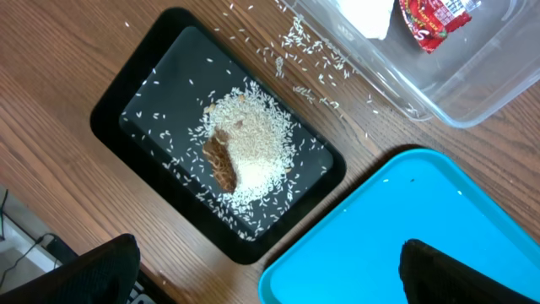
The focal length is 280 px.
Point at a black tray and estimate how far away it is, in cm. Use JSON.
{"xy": [122, 119], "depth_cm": 35.7}
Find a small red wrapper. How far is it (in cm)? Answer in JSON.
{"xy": [435, 17], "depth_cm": 27.8}
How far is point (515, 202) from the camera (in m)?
0.324
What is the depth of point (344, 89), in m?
0.323
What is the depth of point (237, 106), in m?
0.336
